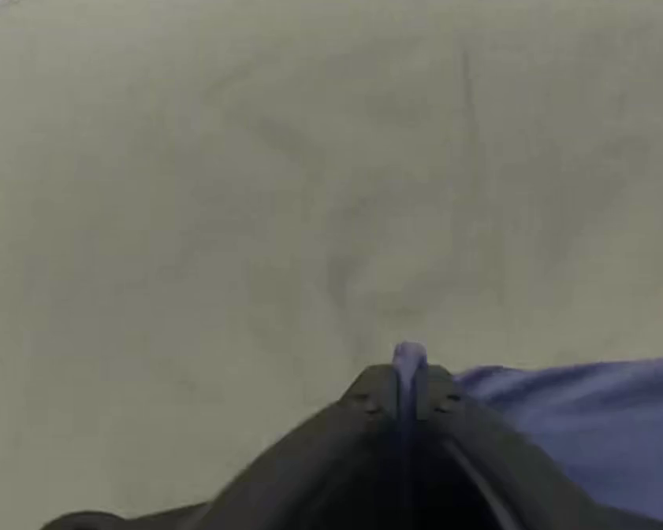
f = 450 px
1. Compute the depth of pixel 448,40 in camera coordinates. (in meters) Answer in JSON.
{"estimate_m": 0.252}
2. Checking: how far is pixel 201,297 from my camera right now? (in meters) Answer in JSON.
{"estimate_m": 0.180}
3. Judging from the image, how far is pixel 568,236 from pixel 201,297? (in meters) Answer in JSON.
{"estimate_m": 0.150}
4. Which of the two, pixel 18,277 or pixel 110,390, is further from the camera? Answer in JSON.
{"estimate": "pixel 18,277"}
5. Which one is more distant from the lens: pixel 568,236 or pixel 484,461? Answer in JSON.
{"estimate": "pixel 568,236"}
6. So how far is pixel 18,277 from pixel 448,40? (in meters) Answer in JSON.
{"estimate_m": 0.289}
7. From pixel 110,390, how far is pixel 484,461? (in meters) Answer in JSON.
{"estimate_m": 0.145}
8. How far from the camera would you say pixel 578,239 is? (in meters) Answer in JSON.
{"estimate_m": 0.161}
